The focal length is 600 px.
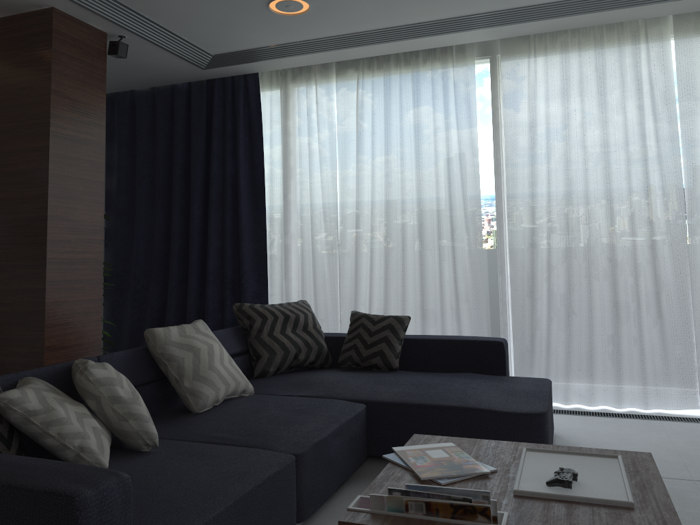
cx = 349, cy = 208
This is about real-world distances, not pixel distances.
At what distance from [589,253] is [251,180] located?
2.64 metres

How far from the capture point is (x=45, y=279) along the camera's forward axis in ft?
11.4

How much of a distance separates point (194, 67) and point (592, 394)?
3761 mm

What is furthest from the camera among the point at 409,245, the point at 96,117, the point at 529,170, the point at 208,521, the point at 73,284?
the point at 409,245

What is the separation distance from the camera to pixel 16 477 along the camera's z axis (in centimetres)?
139

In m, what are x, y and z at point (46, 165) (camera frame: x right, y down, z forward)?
(-1.79, -0.26, 3.55)

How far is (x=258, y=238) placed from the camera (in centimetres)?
489

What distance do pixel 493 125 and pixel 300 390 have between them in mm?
2401

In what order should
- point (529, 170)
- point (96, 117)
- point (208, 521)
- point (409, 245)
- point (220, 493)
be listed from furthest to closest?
point (409, 245) > point (529, 170) > point (96, 117) > point (220, 493) > point (208, 521)

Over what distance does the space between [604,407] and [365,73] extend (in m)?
2.94

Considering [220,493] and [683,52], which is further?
[683,52]

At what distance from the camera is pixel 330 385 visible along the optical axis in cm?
324

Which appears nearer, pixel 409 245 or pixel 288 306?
pixel 288 306

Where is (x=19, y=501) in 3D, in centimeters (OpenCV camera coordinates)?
(-74, 65, 134)

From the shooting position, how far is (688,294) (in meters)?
3.83

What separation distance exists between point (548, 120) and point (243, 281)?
103 inches

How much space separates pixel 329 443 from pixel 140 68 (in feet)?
11.5

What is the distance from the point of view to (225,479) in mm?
1906

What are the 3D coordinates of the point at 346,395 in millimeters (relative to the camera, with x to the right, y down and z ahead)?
(-16, 953, 3081)

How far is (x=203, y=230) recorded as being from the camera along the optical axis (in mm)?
5087

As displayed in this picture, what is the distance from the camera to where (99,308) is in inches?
152

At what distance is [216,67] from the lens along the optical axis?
4.78 m

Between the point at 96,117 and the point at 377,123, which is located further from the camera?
the point at 377,123
